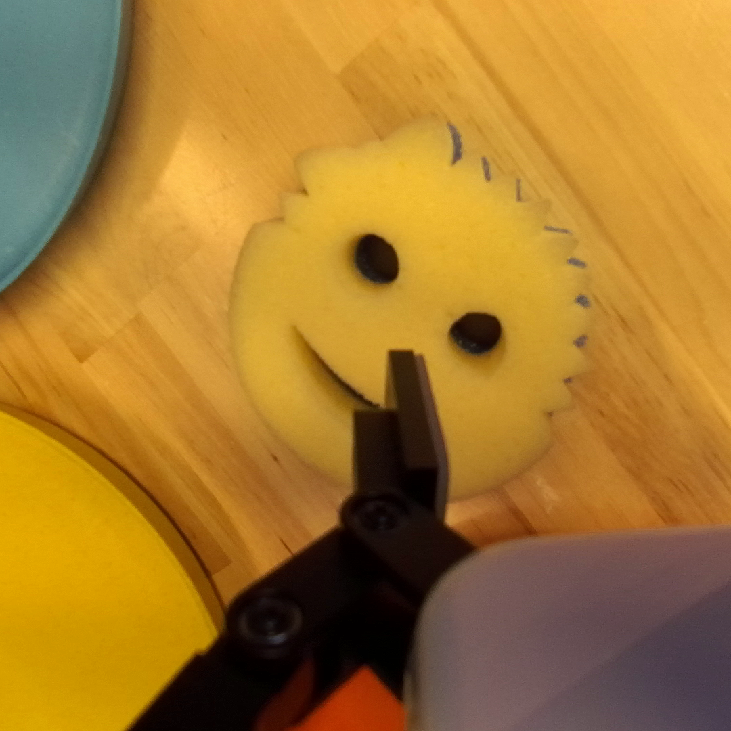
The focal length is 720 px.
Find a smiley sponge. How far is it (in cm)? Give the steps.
Position in the image: (409, 260)
Opposite edges: (282, 211), (549, 435)
Apparent size = √((549 - 282)² + (435 - 211)²) = 349 px
Real size ≈ 10.1 cm
Depth = focal length × real size / apparent size = 720 × 10.1 / 349 = 20.8 cm
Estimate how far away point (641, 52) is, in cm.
19.6
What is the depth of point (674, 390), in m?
0.22
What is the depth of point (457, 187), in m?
0.20
